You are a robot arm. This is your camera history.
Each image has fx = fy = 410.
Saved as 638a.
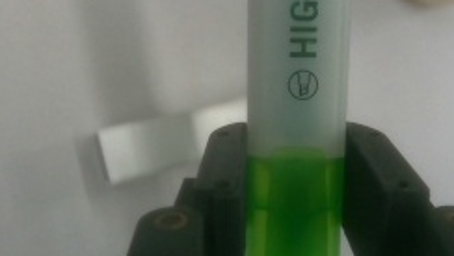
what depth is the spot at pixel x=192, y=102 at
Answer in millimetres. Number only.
174

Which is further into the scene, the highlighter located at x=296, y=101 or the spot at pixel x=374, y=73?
spot at pixel x=374, y=73

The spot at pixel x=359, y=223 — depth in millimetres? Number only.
78

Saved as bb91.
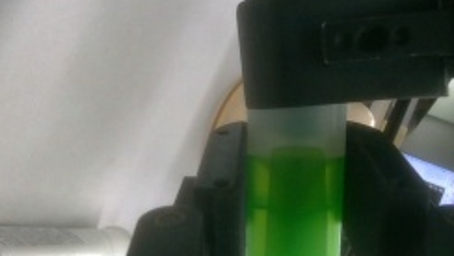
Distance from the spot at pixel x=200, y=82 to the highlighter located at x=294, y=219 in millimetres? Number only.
161

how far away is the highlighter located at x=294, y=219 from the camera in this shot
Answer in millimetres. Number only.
84

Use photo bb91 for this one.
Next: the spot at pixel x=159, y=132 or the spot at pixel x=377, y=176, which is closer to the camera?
spot at pixel x=377, y=176

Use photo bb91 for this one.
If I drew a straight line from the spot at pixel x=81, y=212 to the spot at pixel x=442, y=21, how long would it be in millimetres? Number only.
163

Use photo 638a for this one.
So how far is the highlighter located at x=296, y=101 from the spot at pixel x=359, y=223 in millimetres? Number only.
27

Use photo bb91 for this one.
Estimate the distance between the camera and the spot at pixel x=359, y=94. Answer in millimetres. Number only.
74

